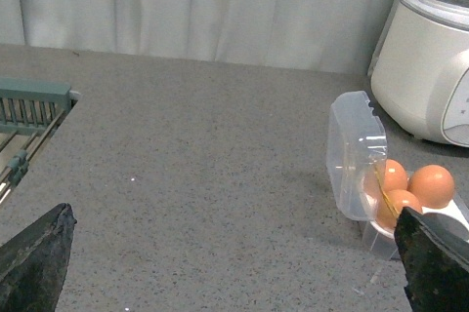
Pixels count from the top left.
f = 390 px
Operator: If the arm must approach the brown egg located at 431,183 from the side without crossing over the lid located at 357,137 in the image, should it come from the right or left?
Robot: right
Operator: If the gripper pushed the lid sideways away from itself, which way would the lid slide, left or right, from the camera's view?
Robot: right
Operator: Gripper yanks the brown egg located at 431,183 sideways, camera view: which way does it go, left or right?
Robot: left
